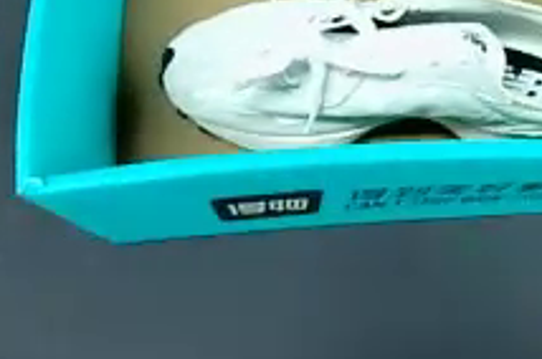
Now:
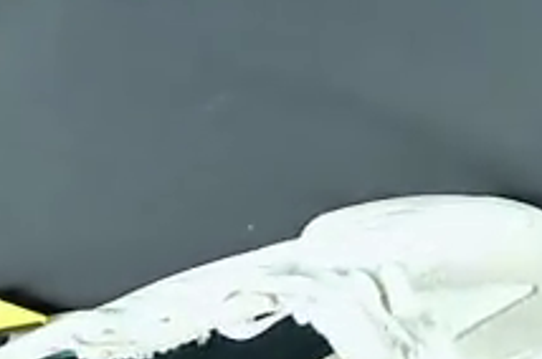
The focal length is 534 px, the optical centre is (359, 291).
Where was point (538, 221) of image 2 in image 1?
out of view
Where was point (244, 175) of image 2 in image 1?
out of view
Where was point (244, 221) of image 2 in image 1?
out of view
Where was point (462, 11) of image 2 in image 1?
out of view
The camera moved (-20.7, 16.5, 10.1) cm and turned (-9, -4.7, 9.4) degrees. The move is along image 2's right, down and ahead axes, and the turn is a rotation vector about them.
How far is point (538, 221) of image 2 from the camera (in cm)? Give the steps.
Match in image 1: out of view, so can't triangulate
Depth ≈ 20.1 cm
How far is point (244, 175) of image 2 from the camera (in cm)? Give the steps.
Match in image 1: out of view, so can't triangulate
Depth ≈ 24.0 cm
